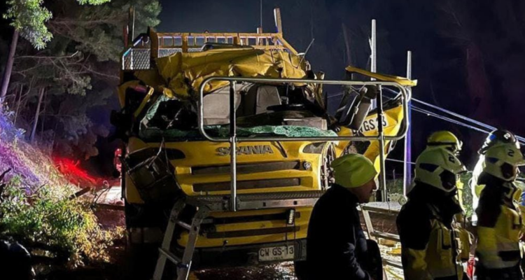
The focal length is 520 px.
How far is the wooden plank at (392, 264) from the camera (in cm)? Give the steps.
Opposite edges: (382, 260), (402, 266)
True size: about 21.9 cm
Size in pixels = sqrt((402 - 382)^2 + (266 - 260)^2) = 21 px
Depth = focal length * true size / size in pixels = 520 * 21.9 / 21 = 542.3 cm
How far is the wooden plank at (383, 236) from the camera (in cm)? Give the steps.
Opposite edges: (370, 232), (399, 238)
True size: about 31.8 cm
Size in pixels = sqrt((399 - 370)^2 + (238 - 232)^2) = 30 px
Depth = focal length * true size / size in pixels = 520 * 31.8 / 30 = 551.2 cm
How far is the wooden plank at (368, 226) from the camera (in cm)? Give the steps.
Opposite edges: (364, 209), (372, 239)
True size: about 34.6 cm
Size in pixels = sqrt((372 - 364)^2 + (239 - 209)^2) = 31 px
Depth = focal length * true size / size in pixels = 520 * 34.6 / 31 = 580.4 cm
